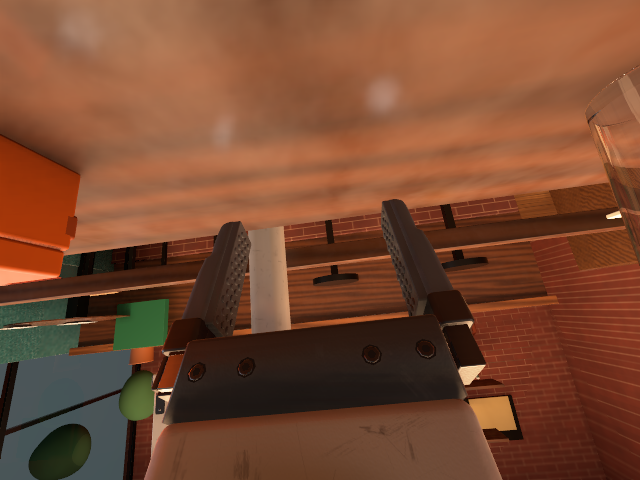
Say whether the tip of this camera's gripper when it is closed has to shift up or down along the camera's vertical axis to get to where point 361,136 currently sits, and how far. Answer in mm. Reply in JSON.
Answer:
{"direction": "up", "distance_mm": 48}

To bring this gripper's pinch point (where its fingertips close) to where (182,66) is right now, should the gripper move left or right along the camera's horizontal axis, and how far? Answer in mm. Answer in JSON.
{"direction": "left", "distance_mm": 46}

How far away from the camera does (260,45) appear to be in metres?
0.088

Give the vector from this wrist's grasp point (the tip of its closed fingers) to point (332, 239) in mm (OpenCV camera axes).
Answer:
(93, 5, 1709)

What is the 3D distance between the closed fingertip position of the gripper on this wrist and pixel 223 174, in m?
0.073

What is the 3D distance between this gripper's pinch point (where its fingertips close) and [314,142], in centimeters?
4.6

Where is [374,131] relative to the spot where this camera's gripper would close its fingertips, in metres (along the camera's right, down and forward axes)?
(0.033, -0.050, 0.007)

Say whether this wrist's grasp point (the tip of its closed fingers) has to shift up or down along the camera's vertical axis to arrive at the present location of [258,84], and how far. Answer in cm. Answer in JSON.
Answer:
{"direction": "up", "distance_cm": 5.4}

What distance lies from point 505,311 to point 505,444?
1.664 m

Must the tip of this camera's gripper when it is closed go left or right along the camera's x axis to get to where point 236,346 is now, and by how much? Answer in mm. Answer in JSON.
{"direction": "left", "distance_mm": 19}

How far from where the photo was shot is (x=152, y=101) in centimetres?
10.4

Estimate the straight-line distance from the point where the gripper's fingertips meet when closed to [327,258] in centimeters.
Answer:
65.8

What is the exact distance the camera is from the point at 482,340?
3606 millimetres

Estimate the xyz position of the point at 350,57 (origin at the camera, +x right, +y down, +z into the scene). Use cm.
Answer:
(1.1, -6.8, 9.5)

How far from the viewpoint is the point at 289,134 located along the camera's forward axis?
0.132 m

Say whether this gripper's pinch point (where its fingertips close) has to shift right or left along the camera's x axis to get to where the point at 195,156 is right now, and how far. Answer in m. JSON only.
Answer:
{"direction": "left", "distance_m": 0.065}

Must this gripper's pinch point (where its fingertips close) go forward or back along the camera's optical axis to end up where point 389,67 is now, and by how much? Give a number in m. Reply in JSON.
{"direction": "back", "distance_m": 0.029}

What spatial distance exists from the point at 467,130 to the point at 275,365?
0.156 meters

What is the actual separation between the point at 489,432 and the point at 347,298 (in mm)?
2418

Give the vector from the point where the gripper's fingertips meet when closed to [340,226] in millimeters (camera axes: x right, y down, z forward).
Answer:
(183, -110, 2111)
